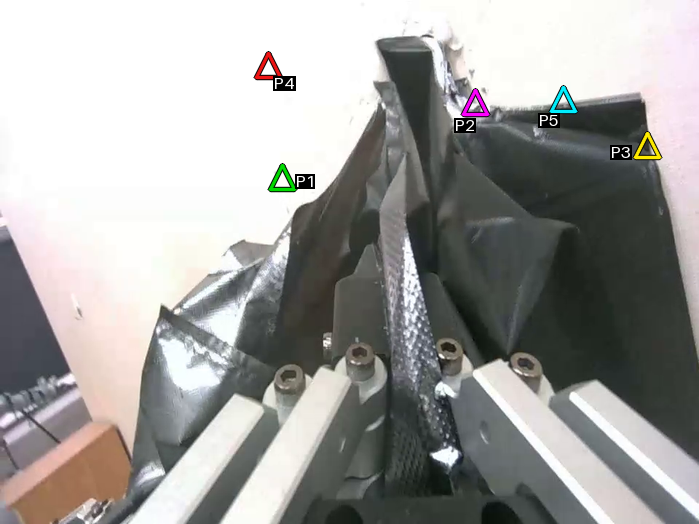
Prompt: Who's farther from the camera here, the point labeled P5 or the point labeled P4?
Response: point labeled P4

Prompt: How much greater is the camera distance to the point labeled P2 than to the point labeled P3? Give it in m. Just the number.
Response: 0.061

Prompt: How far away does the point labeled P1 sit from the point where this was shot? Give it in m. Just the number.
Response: 0.483

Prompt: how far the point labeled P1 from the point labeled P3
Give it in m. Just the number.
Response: 0.385

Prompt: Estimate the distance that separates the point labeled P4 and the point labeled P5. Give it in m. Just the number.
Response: 0.332

